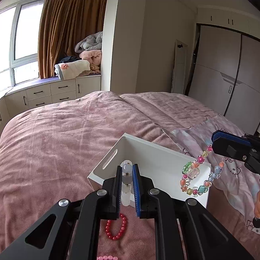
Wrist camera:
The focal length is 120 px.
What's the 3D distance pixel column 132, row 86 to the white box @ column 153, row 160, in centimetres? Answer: Straight line: 141.9 cm.
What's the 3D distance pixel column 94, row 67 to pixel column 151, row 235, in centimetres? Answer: Straight line: 187.4 cm.
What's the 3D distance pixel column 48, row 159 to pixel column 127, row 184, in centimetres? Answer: Straight line: 40.0 cm.
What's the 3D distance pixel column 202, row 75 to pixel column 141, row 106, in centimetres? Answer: Straight line: 200.3 cm.
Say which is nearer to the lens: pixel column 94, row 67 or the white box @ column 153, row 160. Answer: The white box @ column 153, row 160, I think.
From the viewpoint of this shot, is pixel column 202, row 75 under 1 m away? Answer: No.
